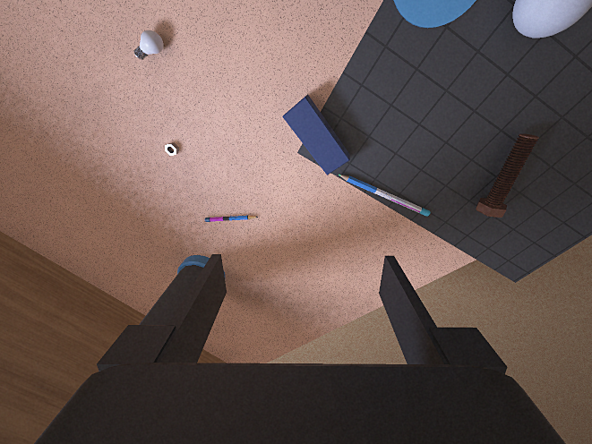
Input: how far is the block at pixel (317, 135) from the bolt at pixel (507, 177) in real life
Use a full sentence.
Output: Between the bolt at pixel (507, 177) and the block at pixel (317, 135), the distance is 0.244m.
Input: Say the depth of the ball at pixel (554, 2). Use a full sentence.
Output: Along the camera's viewing axis, the ball at pixel (554, 2) is 0.194m out.
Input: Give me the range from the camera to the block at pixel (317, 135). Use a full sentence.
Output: The distance from the camera to the block at pixel (317, 135) is 0.304m.
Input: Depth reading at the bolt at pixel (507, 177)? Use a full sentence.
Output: The estimated depth of the bolt at pixel (507, 177) from the camera is 0.302m.
